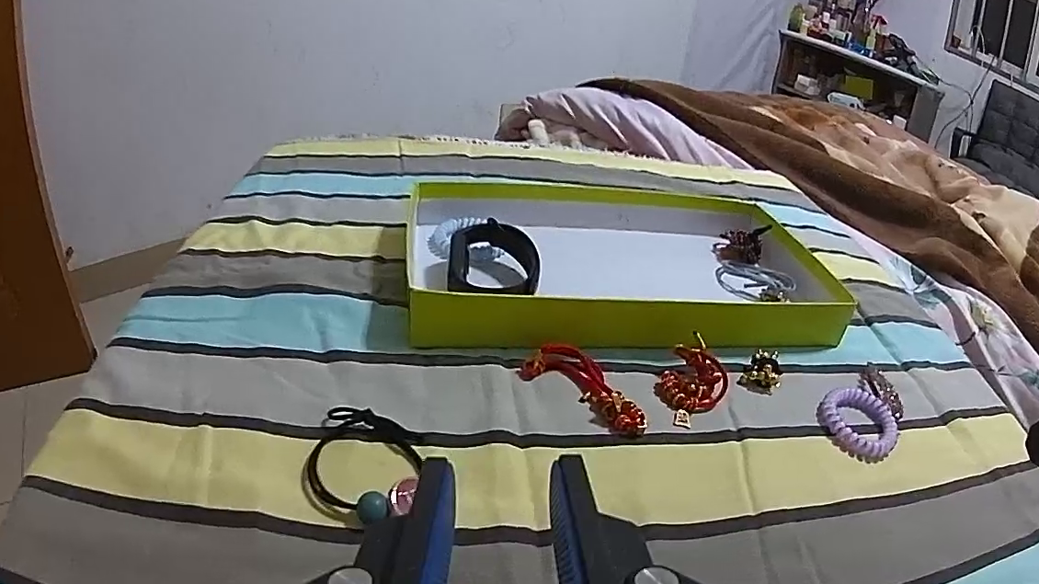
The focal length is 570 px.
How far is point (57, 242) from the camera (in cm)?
78.2
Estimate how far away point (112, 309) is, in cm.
110.9
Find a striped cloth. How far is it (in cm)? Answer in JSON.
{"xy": [954, 552], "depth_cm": 19.0}
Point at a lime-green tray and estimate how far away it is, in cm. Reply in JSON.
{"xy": [443, 319], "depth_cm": 27.9}
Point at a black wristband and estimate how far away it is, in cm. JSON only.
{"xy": [489, 232], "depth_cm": 35.1}
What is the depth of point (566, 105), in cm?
82.5
